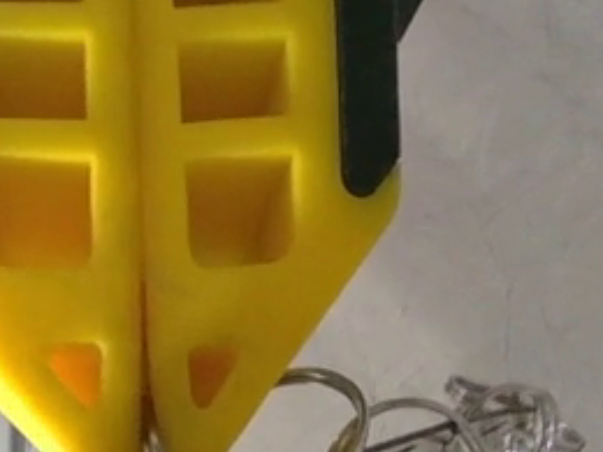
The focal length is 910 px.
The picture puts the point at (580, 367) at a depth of 48.0 centimetres.
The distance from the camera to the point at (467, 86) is 57.7 centimetres.
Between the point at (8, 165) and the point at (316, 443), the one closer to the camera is the point at (8, 165).
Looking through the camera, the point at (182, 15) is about 8.3 centimetres away.
